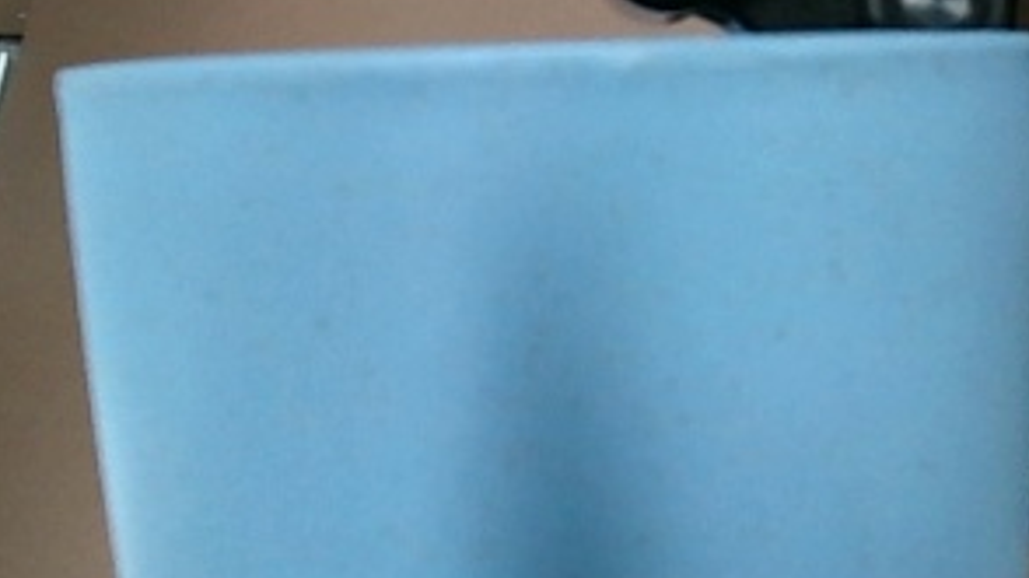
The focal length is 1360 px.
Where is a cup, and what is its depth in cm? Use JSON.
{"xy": [572, 397], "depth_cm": 8.9}
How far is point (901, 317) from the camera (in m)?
0.096
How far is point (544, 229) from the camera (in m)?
0.086
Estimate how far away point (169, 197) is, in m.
0.088
